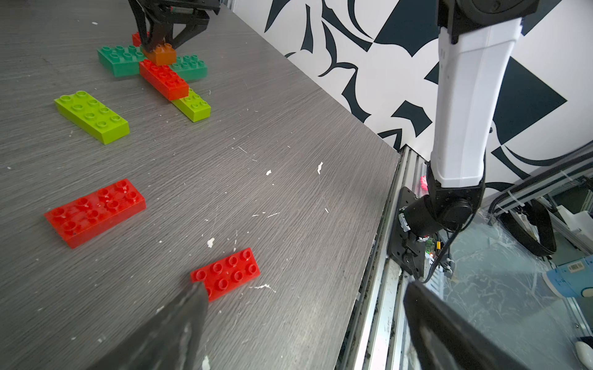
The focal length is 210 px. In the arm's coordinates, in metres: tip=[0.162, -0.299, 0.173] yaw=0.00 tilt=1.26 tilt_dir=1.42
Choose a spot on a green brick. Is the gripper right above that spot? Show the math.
Green brick: pixel (81, 108)
Going straight down, the gripper lands at: (230, 342)
Offset right in the picture ≈ -0.225 m
Offset up in the picture ≈ 0.191 m
Picture right, in the arm's axes = (cos(yaw), sin(yaw)) = (cos(0.00), sin(0.00)) = (1.000, 0.000)
Picture up, in the arm's axes = (-sin(yaw), cos(yaw)) = (0.000, 1.000)
Move = offset right × picture right + offset up × picture up = -0.225 × (1.000, 0.000) + 0.191 × (0.000, 1.000) = (-0.225, 0.191) m
Goal = tip + move = (0.162, -0.299) + (-0.225, 0.191) = (-0.063, -0.108) m
Length of the move = √((-0.225)² + 0.191²) = 0.295 m
Lined up (within 0.02 m)? 0.295 ≥ 0.02, so no
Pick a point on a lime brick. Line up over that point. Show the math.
Lime brick: pixel (190, 104)
Going straight down, the gripper lands at: (230, 342)
Offset right in the picture ≈ -0.134 m
Offset up in the picture ≈ 0.273 m
Picture right, in the arm's axes = (cos(yaw), sin(yaw)) = (cos(0.00), sin(0.00)) = (1.000, 0.000)
Picture up, in the arm's axes = (-sin(yaw), cos(yaw)) = (0.000, 1.000)
Move = offset right × picture right + offset up × picture up = -0.134 × (1.000, 0.000) + 0.273 × (0.000, 1.000) = (-0.134, 0.273) m
Goal = tip + move = (0.162, -0.299) + (-0.134, 0.273) = (0.028, -0.026) m
Length of the move = √((-0.134)² + 0.273²) = 0.304 m
Lined up to begin with (within 0.02 m)? 0.304 ≥ 0.02, so no
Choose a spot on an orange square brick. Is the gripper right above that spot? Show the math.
Orange square brick: pixel (163, 55)
Going straight down, the gripper lands at: (230, 342)
Offset right in the picture ≈ -0.186 m
Offset up in the picture ≈ 0.308 m
Picture right, in the arm's axes = (cos(yaw), sin(yaw)) = (cos(0.00), sin(0.00)) = (1.000, 0.000)
Picture up, in the arm's axes = (-sin(yaw), cos(yaw)) = (0.000, 1.000)
Move = offset right × picture right + offset up × picture up = -0.186 × (1.000, 0.000) + 0.308 × (0.000, 1.000) = (-0.186, 0.308) m
Goal = tip + move = (0.162, -0.299) + (-0.186, 0.308) = (-0.024, 0.009) m
Length of the move = √((-0.186)² + 0.308²) = 0.360 m
Lined up (within 0.02 m)? 0.360 ≥ 0.02, so no
